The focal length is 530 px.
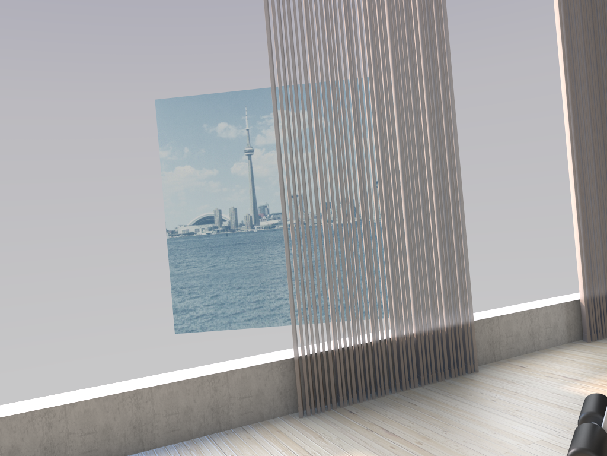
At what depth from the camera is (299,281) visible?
32304mm

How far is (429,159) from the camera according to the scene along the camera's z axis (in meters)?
2.82

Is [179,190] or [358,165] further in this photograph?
[179,190]

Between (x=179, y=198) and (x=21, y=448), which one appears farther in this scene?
(x=179, y=198)

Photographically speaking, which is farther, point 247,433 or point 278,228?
point 278,228

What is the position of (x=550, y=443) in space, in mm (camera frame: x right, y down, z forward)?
(912, 796, 1942)

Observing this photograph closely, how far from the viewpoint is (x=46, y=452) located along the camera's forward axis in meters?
2.04

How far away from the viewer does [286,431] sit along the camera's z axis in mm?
2285

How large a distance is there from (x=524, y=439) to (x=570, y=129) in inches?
83.8

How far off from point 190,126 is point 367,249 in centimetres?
3167

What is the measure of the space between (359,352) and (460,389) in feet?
1.80

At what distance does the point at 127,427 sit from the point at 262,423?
59 centimetres

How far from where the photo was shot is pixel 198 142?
107 ft

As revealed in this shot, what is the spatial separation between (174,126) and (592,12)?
103ft

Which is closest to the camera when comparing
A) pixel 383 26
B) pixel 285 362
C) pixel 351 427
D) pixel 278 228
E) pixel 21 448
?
pixel 21 448

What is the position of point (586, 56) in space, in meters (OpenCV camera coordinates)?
(1.84, -1.11, 3.43)

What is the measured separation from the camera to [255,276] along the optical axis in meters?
32.5

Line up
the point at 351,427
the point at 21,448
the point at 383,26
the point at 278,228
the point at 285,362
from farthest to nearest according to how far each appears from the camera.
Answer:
1. the point at 278,228
2. the point at 383,26
3. the point at 285,362
4. the point at 351,427
5. the point at 21,448

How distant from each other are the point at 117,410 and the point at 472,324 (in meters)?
1.87

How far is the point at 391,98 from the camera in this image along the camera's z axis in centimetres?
273

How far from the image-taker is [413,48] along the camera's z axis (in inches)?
111

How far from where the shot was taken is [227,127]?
32613 millimetres

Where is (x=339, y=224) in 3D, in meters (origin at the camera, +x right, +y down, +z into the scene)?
(0.18, -0.02, 2.57)
